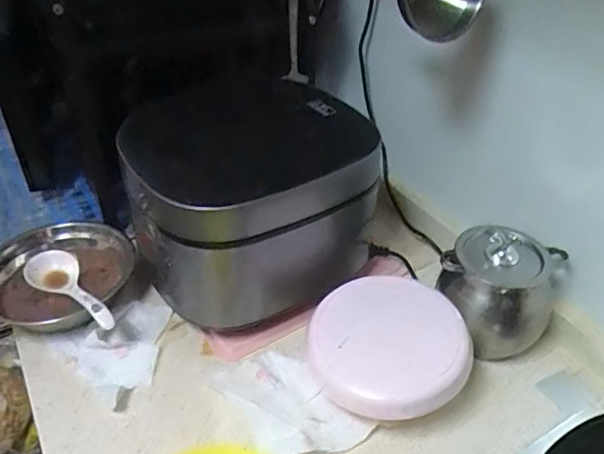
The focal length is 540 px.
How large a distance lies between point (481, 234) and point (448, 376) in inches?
7.29

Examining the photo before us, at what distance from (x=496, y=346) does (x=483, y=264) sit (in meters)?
0.103

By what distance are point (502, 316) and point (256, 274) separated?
284 mm

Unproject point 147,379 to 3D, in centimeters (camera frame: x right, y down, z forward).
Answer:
(-17.7, 17.5, 62.2)

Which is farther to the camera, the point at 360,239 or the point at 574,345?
the point at 360,239

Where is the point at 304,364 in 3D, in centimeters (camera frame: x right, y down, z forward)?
(0.3, 15.8, 62.1)

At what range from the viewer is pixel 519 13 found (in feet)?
1.998

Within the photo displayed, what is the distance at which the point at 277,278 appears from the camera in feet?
2.104

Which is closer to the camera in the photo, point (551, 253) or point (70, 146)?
point (551, 253)

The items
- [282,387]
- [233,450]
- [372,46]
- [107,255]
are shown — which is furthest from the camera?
[372,46]

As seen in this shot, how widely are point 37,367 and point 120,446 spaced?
0.528 ft

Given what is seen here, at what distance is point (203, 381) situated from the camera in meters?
0.628

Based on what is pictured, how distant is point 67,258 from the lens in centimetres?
75.4

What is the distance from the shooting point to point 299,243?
61.5cm

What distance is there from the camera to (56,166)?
3.820 feet

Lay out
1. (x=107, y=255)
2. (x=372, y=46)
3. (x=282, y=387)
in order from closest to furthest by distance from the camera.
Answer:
(x=282, y=387), (x=107, y=255), (x=372, y=46)

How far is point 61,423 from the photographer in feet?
1.898

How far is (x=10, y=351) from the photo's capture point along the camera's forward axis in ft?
4.595

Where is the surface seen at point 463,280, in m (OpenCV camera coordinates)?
(0.189, 0.063, 0.634)

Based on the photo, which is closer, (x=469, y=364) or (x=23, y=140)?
(x=469, y=364)

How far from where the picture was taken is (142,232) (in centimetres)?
71.9

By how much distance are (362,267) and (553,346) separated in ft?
0.822

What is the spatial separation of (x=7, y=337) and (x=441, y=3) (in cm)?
135.5
